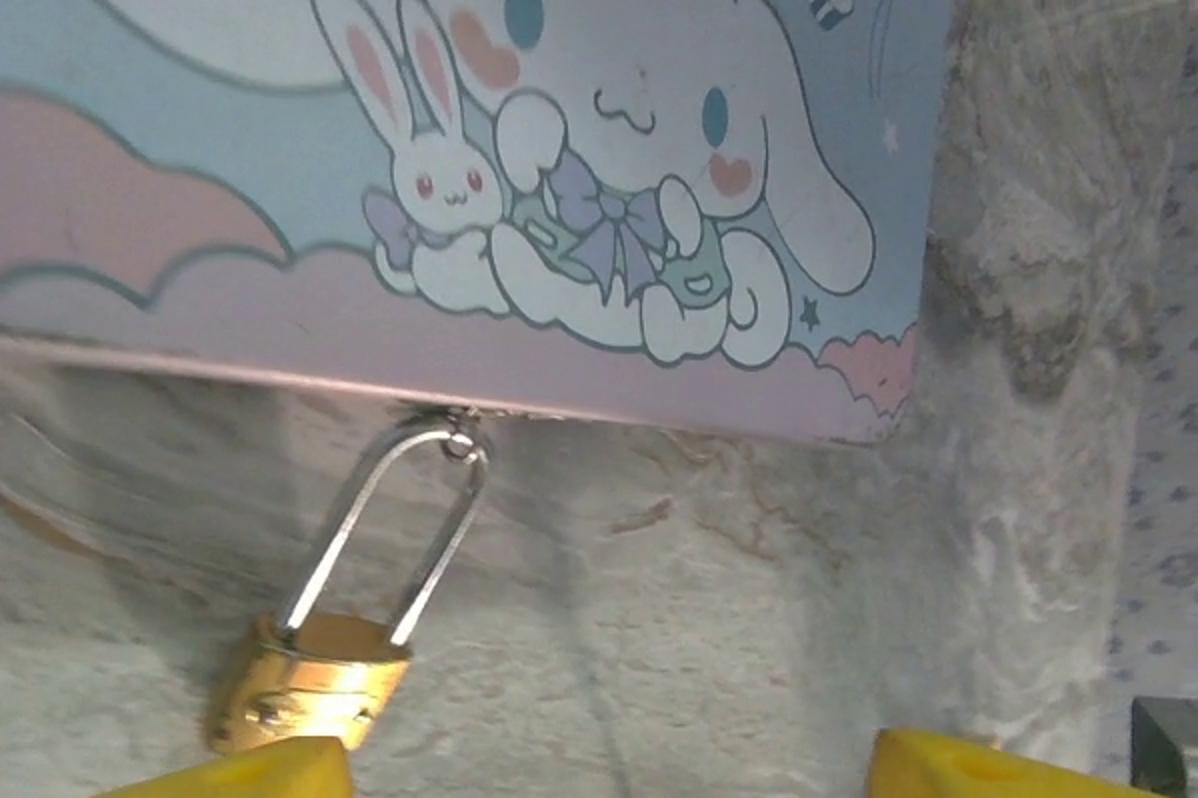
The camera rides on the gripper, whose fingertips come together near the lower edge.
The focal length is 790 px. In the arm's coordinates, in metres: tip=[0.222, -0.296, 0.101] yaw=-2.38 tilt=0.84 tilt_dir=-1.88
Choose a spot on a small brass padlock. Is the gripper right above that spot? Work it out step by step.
Small brass padlock: at (315, 683)
Where the gripper would land: (351, 657)
Gap right in the image ~ -0.006 m
Gap up in the image ~ -0.004 m
Image right, in the arm's axes = (cos(yaw), sin(yaw)) = (cos(-2.38), sin(-2.38)) = (-0.724, -0.690)
Image up, in the arm's axes = (-sin(yaw), cos(yaw)) = (0.690, -0.724)
Move = gap right * image right + gap up * image up = -0.006 * (-0.724, -0.690) + (-0.004) * (0.690, -0.724) = (0.002, 0.007) m
Goal = tip + move = (0.222, -0.296) + (0.002, 0.007) = (0.224, -0.289) m
Length of the move = sqrt(0.002**2 + 0.007**2) = 0.007 m
Lined up (within 0.02 m)? 0.007 < 0.02, so yes
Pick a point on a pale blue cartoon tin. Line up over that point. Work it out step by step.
Pale blue cartoon tin: at (447, 201)
Where the gripper would land: (351, 657)
Gap right in the image ~ -0.014 m, ignoring height (the point only appears right of the landing spot because of the viewpoint)
Gap up in the image ~ 0.066 m
Image right, in the arm's axes = (cos(yaw), sin(yaw)) = (cos(-2.38), sin(-2.38)) = (-0.724, -0.690)
Image up, in the arm's axes = (-sin(yaw), cos(yaw)) = (0.690, -0.724)
Move = gap right * image right + gap up * image up = -0.014 * (-0.724, -0.690) + 0.066 * (0.690, -0.724) = (0.056, -0.038) m
Goal = tip + move = (0.222, -0.296) + (0.056, -0.038) = (0.278, -0.334) m
Length of the move = sqrt(0.056**2 + (-0.038)**2) = 0.068 m
Lined up before moving (within 0.02 m)? 0.068 >= 0.02, so no
